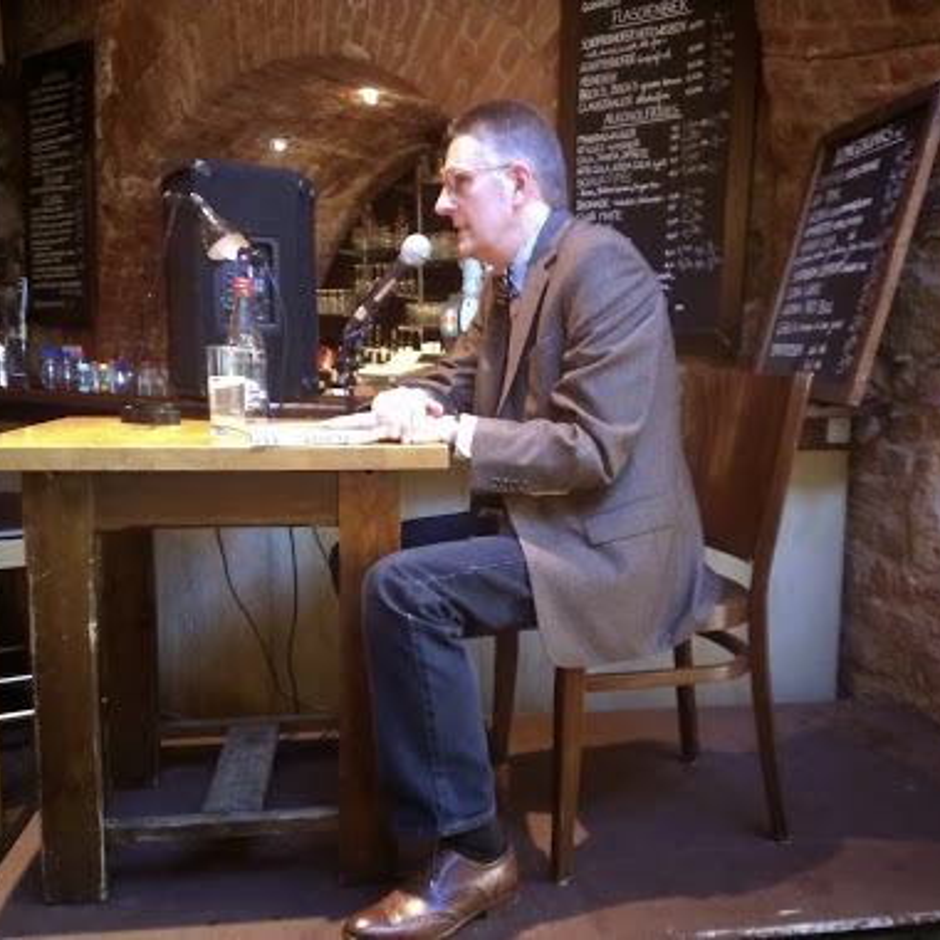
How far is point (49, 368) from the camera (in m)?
3.46
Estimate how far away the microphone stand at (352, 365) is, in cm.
218.8
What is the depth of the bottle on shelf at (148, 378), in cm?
303.3
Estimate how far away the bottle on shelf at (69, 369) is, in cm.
345.1
